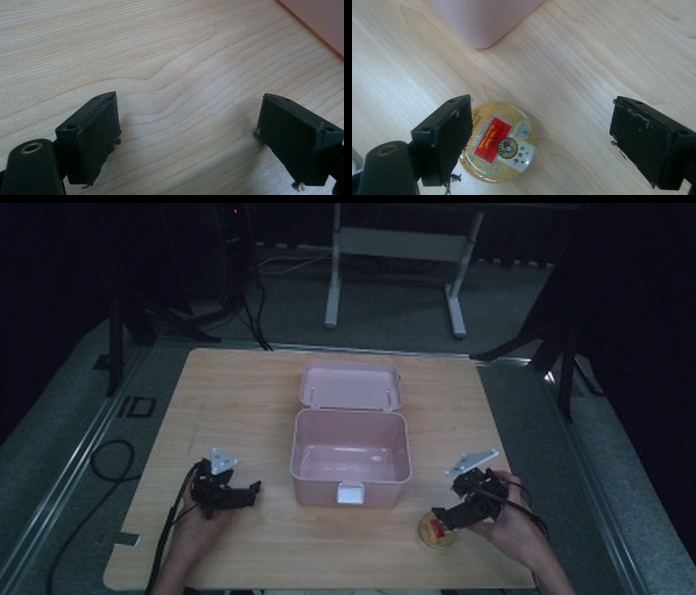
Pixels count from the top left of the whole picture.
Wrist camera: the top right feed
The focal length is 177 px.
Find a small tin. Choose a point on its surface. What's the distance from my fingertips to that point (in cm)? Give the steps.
Where the fingertips would meet: at (537, 107), depth ≈ 11.2 cm
Small tin: at (497, 142), depth ≈ 15.3 cm
Ahead = object depth − fingertip depth = 15.3 − 11.2 = 4.1 cm
Right of the fingertips ≈ -3.1 cm
Down from the fingertips ≈ 3.3 cm
Distance = √(ahead² + right² + down²) = √(4.1² + (-3.1)² + 3.3²) = 6.1 cm
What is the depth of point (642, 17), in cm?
21.2
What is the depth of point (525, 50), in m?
0.194
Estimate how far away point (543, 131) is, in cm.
18.1
